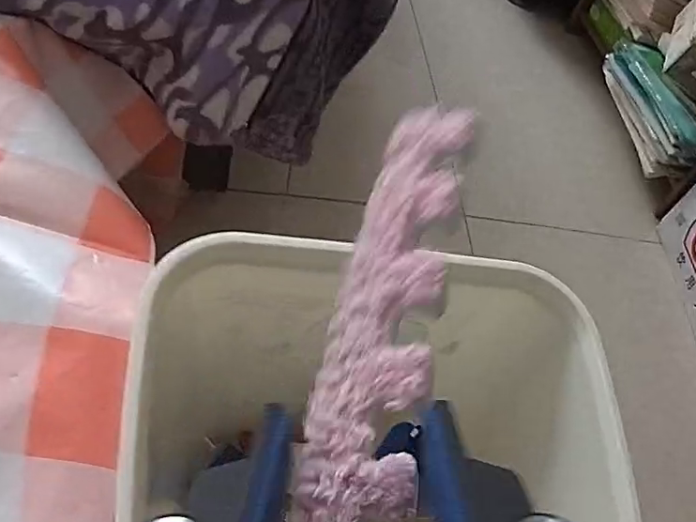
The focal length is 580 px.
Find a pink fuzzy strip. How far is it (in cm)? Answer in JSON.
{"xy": [345, 491], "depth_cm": 11.4}
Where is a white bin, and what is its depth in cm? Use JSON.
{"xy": [230, 330], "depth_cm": 29.9}
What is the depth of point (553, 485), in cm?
28.6
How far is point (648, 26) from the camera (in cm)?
78.9
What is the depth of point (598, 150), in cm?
82.8
